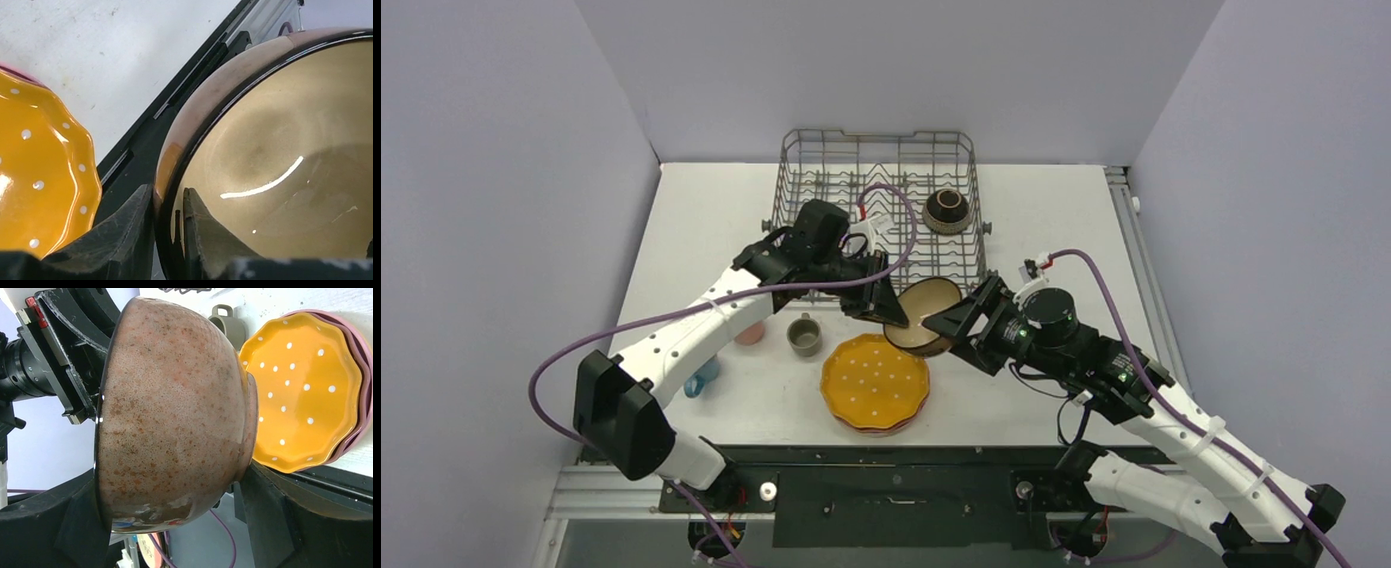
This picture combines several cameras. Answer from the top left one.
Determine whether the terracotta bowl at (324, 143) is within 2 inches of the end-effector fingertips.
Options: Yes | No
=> No
